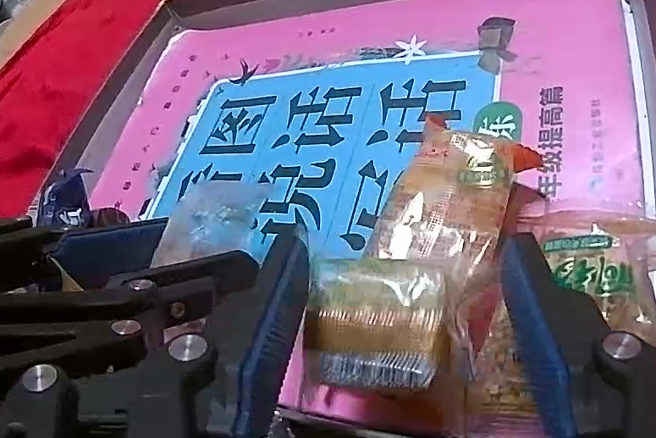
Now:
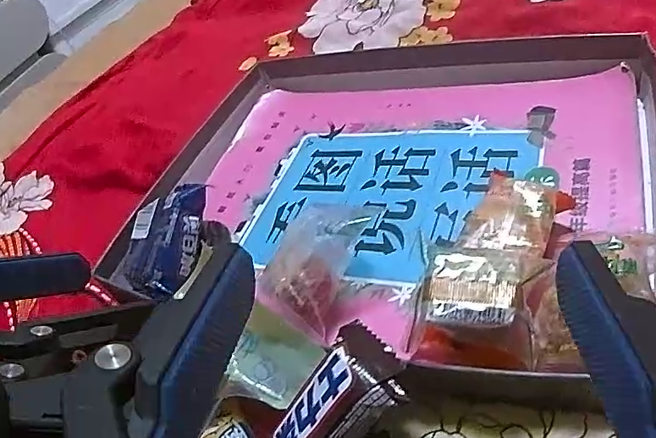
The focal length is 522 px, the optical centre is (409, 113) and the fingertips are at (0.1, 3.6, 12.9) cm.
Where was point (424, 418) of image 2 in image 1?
out of view
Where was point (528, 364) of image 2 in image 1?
[472, 424]
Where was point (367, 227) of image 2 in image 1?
[275, 201]
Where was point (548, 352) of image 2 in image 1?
[497, 404]
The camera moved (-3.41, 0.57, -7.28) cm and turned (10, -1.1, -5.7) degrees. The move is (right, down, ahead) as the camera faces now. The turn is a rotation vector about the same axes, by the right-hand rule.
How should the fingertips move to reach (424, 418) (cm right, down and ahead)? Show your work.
In image 1: out of view, so can't triangulate
Depth ≈ 18.3 cm
Right of the camera ≈ 0.6 cm
Down from the camera ≈ 12.2 cm
From the fingertips = (right, down, depth) − fingertips = (0.6, 12.2, 18.3) − (0.1, 3.6, 12.9) = (0.5, 8.6, 5.4) cm
Between the fingers? no
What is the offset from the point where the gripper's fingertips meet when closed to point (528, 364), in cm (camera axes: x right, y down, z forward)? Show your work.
In image 1: (472, 424)
Lens distortion: large, but it mostly cancels out here
With the camera's turn undone = (472, 424) rotated by (-10, 1.1, 5.7) degrees = (451, 570)
Disparity in y = 570 − 364 = 206 px
Pixels from centre = 570 − 113 = 457 px
Depth = (focal length × move down − pixels from centre × move ahead) ÷ disparity = (522 × 0.57 − 457 × (-7.28)) ÷ 206 = (297.54 − (-3326.96)) ÷ 206 = 3624.5 ÷ 206 = 17.6 cm
Right of the camera ≈ 4.5 cm
Down from the camera ≈ 9.4 cm
From the fingertips = (right, down, depth) − fingertips = (4.5, 9.4, 17.6) − (0.1, 3.6, 12.9) = (4.4, 5.8, 4.7) cm
Between the fingers? no
